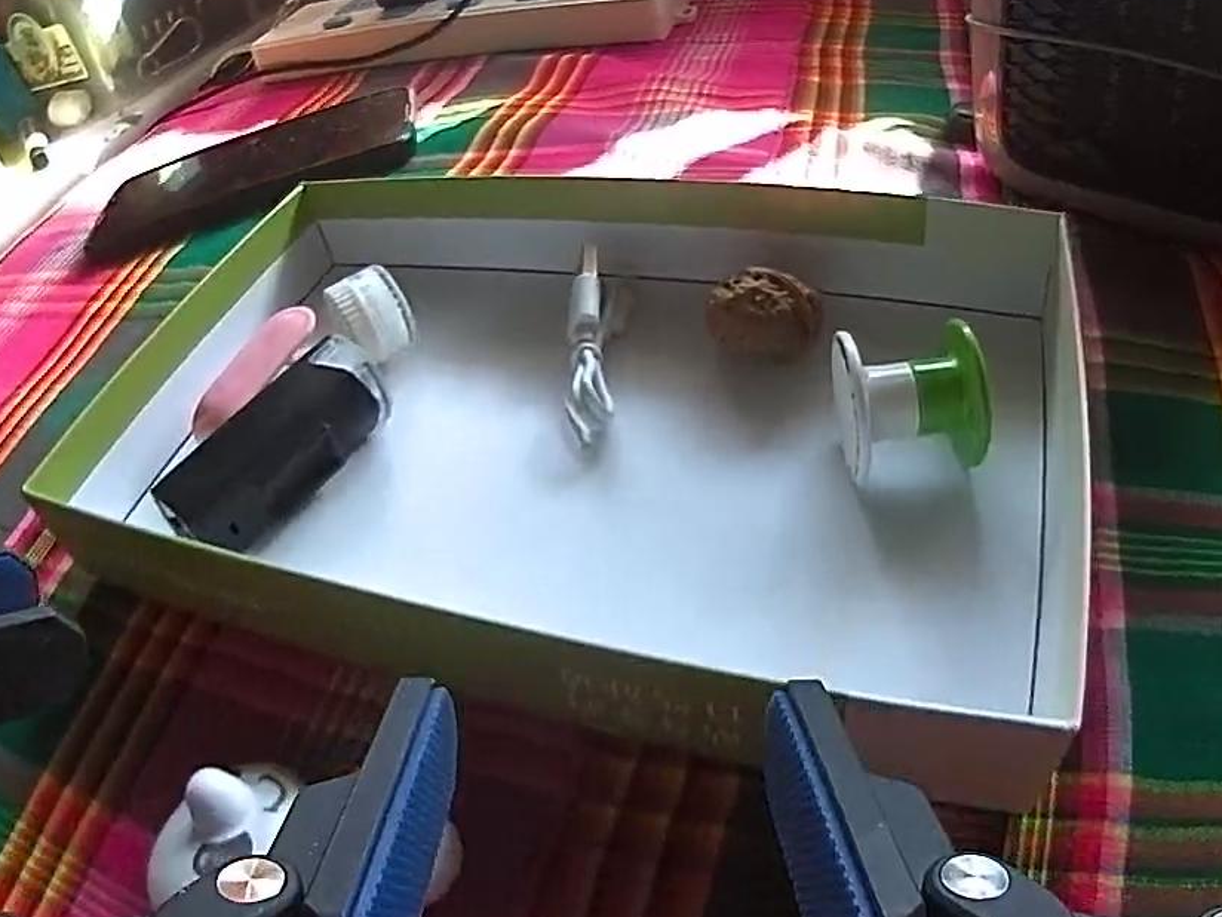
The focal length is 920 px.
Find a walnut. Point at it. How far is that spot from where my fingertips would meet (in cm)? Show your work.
Where the fingertips would meet: at (609, 726), depth ≈ 12.9 cm
Walnut: at (760, 312), depth ≈ 22.0 cm
Ahead = object depth - fingertip depth = 22.0 - 12.9 = 9.1 cm
Right of the fingertips ≈ 3.8 cm
Down from the fingertips ≈ -7.6 cm
Straight-line distance = sqrt(ahead^2 + right^2 + down^2) = sqrt(9.1^2 + 3.8^2 + (-7.6)^2) = 12.5 cm
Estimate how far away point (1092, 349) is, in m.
0.23
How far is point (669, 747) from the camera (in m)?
0.17
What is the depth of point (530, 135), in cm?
35.6
